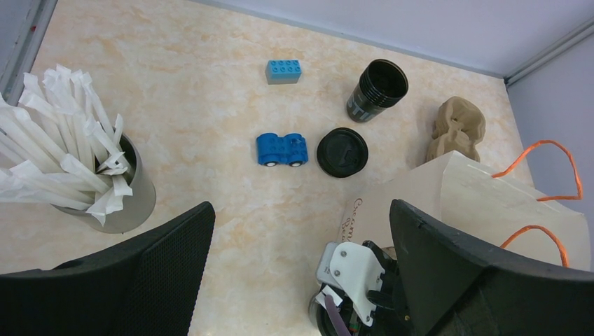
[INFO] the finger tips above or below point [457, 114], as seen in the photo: Below
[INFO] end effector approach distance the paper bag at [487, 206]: 16 centimeters
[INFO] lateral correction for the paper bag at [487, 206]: Right
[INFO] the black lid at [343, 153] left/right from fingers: Right by 8 centimeters
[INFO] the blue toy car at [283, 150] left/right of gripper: Left
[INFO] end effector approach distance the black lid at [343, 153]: 31 centimeters
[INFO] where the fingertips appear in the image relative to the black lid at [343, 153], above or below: Below
